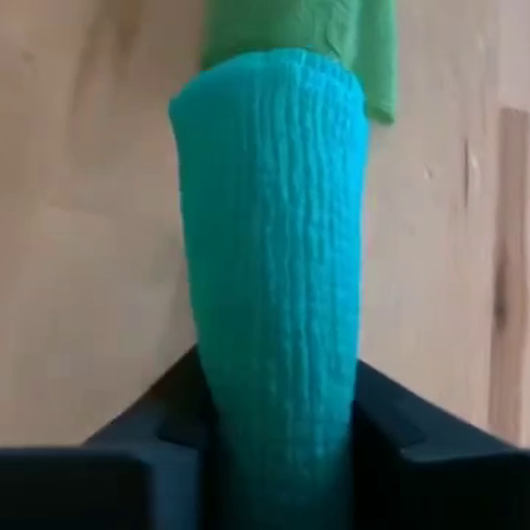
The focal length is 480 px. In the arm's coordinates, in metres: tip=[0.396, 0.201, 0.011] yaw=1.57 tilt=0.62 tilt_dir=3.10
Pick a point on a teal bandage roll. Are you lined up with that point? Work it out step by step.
Teal bandage roll: pixel (274, 251)
Going straight down, the gripper lands at: (266, 347)
Offset right in the image ≈ -0.004 m
Offset up in the image ≈ 0.009 m
Image right, in the arm's axes = (cos(yaw), sin(yaw)) = (cos(1.57), sin(1.57)) = (0.001, 1.000)
Image up, in the arm's axes = (-sin(yaw), cos(yaw)) = (-1.000, 0.001)
Move = offset right × image right + offset up × image up = -0.004 × (0.001, 1.000) + 0.009 × (-1.000, 0.001) = (-0.009, -0.004) m
Goal = tip + move = (0.396, 0.201) + (-0.009, -0.004) = (0.387, 0.197) m
Length of the move = √((-0.009)² + (-0.004)²) = 0.010 m
Lined up (within 0.02 m)? 0.010 < 0.02, so yes
